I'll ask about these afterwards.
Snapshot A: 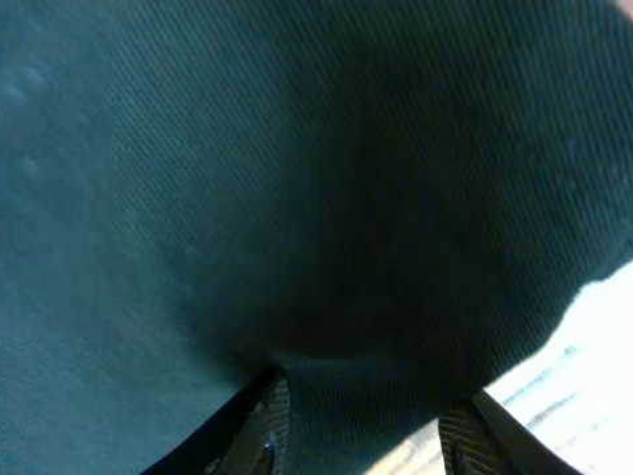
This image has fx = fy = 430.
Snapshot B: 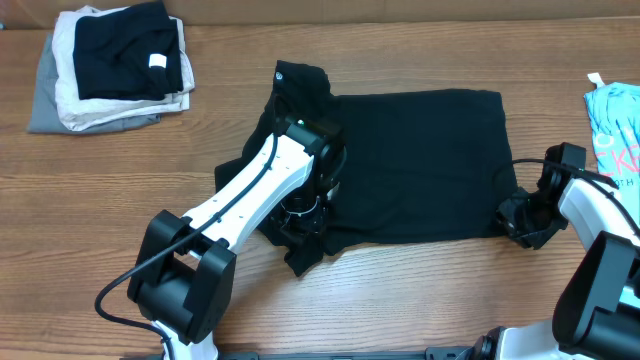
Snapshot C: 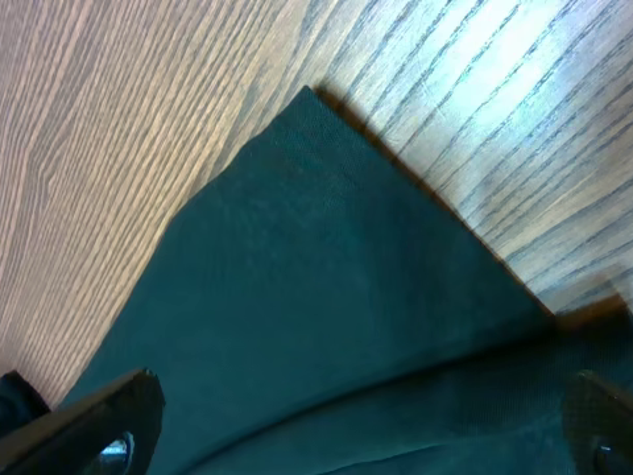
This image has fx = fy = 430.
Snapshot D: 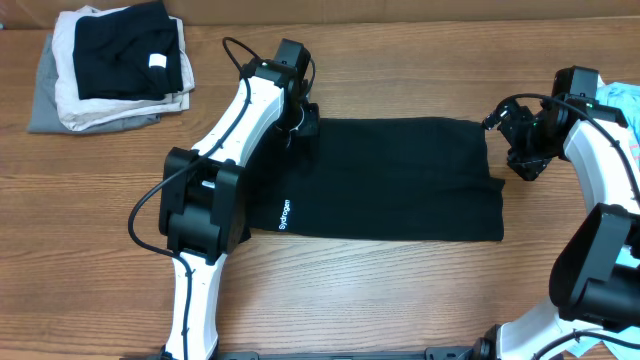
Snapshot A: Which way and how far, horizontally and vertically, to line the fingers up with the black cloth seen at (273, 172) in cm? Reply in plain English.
Shift 1.6 cm to the left and 4.9 cm up.
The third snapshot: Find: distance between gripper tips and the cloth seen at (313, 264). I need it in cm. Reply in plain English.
Approximately 10.2 cm.
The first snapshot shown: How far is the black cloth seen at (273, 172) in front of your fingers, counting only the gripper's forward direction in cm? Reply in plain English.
Looks like 0.6 cm.
